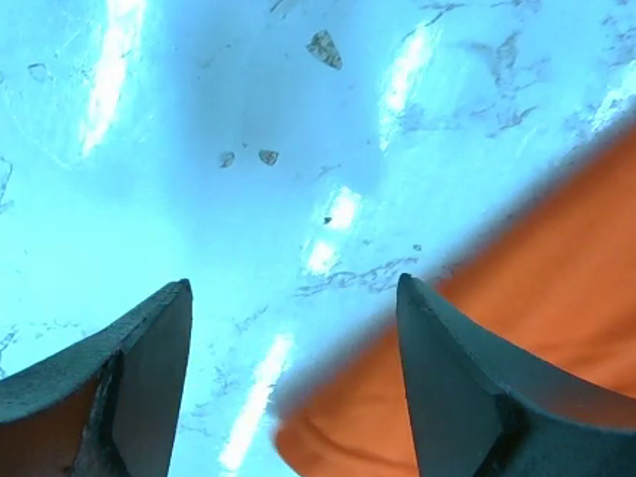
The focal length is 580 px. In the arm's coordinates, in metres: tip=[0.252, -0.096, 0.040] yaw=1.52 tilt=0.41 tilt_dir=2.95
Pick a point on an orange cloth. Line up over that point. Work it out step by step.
Orange cloth: at (623, 279)
Going straight down, the gripper lands at: (285, 235)
Offset right in the image ≈ 0.111 m
Offset up in the image ≈ -0.018 m
Image right, in the arm's axes = (cos(yaw), sin(yaw)) = (cos(1.52), sin(1.52)) = (0.051, 0.999)
Image up, in the arm's axes = (-sin(yaw), cos(yaw)) = (-0.999, 0.051)
Move = offset right × image right + offset up × image up = 0.111 × (0.051, 0.999) + (-0.018) × (-0.999, 0.051) = (0.024, 0.110) m
New position = tip + move = (0.252, -0.096) + (0.024, 0.110) = (0.276, 0.014) m
Distance to move = √(0.024² + 0.110²) = 0.113 m
Lined up before the move (within 0.02 m)? 0.113 ≥ 0.02, so no
